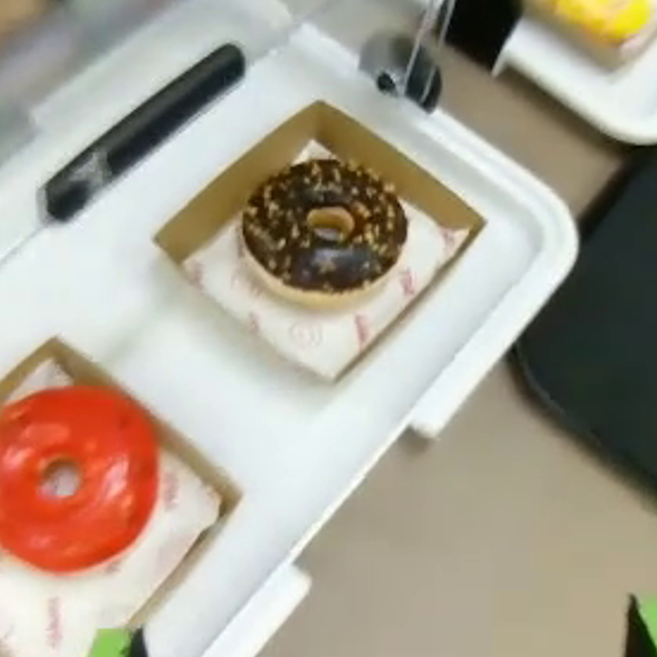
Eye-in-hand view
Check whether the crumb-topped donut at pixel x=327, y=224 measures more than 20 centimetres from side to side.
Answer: no
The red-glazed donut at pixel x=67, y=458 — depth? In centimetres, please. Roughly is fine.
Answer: 40 centimetres
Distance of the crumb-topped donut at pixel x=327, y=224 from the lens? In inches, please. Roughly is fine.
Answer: 19 inches
